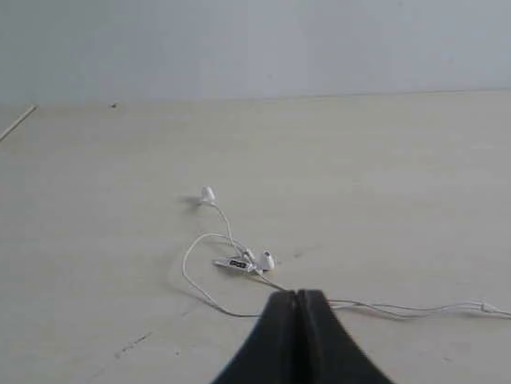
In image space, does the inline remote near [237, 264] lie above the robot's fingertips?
yes
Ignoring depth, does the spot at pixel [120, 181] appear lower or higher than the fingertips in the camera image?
higher
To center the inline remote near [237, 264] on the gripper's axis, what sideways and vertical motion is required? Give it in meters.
0.047 meters left, 0.115 meters down
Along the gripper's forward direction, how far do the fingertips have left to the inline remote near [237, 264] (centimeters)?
24.6 centimeters
